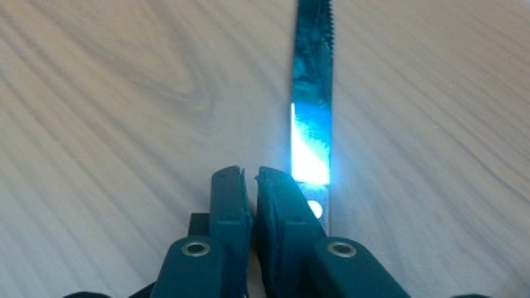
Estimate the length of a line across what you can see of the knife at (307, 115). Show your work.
Actual size ≈ 1.3 cm
Edge pixels: (290, 115), (331, 116)
Size in pixels = √((331 - 290)² + (116 - 115)²) = 41 px
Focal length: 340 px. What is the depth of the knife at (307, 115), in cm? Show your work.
Depth = focal length × actual size / size in pixels = 340 × 1.3 / 41 = 10.8 cm
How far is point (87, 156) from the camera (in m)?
0.12
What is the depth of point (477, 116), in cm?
12.4
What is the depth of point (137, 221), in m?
0.11
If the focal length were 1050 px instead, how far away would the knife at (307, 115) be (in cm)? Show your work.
Depth = focal length × actual size / size in pixels = 1050 × 1.3 / 41 = 33.3 cm
